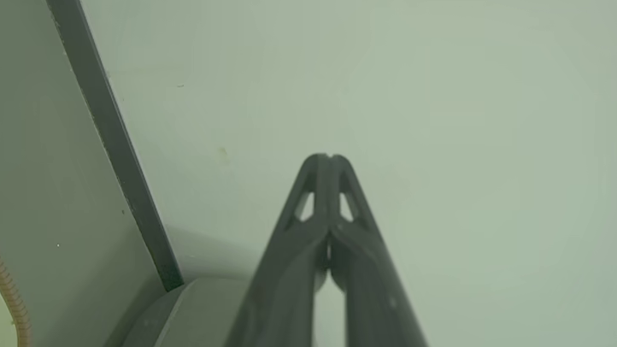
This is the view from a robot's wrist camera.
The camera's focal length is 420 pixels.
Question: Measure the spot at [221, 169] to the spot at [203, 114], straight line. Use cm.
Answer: 10.7 centimetres

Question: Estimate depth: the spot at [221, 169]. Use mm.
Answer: 740 millimetres

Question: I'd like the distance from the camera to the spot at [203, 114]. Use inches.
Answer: 27.1 inches

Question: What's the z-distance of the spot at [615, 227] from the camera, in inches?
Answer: 26.2 inches

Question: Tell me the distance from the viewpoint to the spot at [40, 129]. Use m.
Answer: 0.617 metres

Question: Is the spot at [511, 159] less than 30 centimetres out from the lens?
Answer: no

